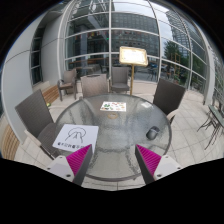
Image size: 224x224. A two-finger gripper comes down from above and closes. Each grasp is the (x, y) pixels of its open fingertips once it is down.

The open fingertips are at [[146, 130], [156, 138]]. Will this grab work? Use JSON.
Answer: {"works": true}

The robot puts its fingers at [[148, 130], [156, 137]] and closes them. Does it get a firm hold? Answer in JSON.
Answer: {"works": true}

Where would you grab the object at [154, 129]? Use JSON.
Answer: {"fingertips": [[148, 129], [158, 136]]}

